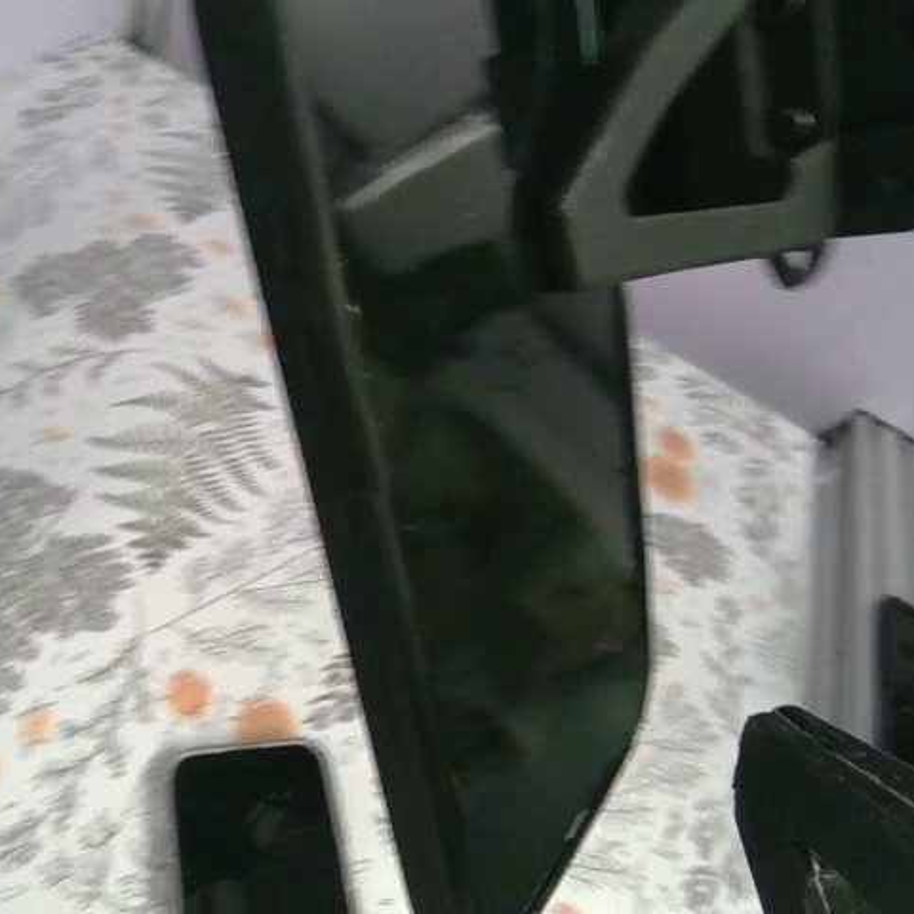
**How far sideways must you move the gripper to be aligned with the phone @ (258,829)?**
4 centimetres to the left

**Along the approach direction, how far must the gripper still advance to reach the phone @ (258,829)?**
18 centimetres

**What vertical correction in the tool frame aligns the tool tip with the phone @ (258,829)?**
22 centimetres down

